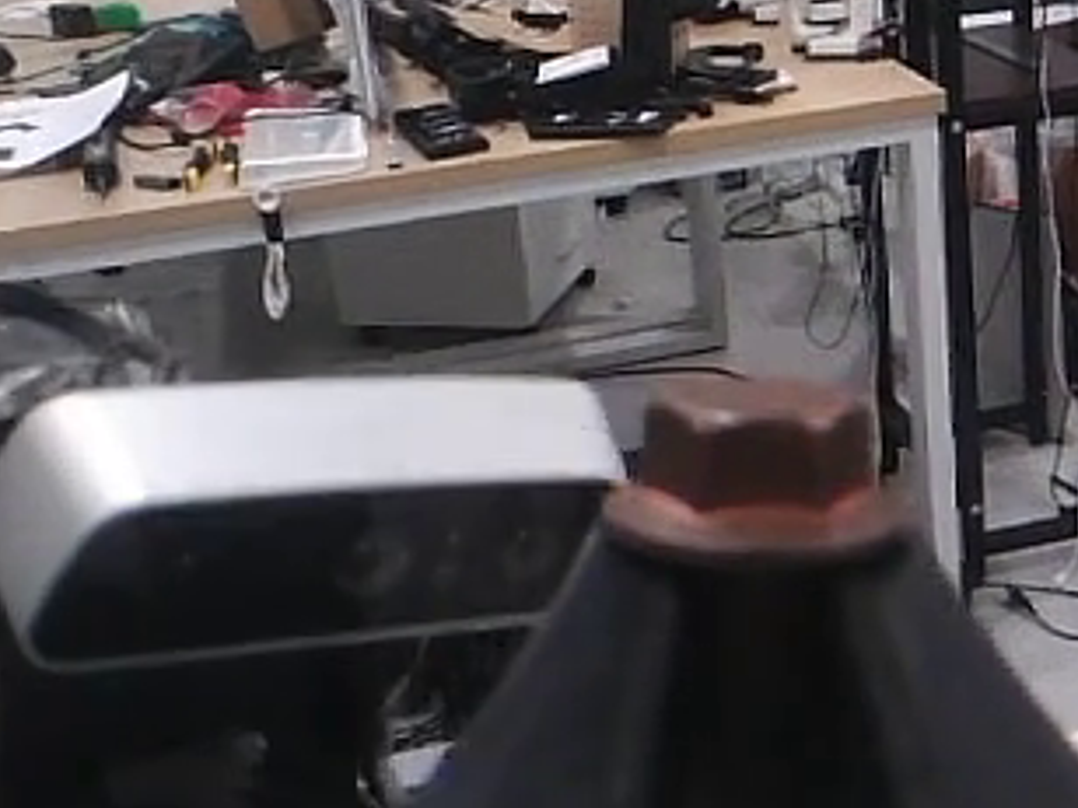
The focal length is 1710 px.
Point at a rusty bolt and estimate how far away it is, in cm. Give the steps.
Pixel: (757, 466)
Edges: (642, 466), (873, 466)
Size in the image = 873 - 642 = 231 px
True size ≈ 1.5 cm
Depth = focal length × true size / size in the image = 1710 × 1.5 / 231 = 11.1 cm
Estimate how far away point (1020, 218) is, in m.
2.389
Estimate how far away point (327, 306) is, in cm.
309.7
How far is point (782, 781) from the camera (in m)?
0.106
